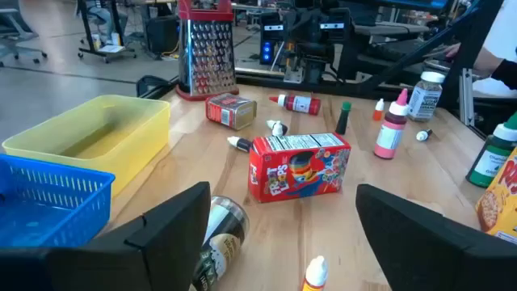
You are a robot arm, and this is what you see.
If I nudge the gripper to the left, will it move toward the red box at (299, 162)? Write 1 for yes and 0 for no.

0

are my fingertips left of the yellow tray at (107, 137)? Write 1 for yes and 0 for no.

0

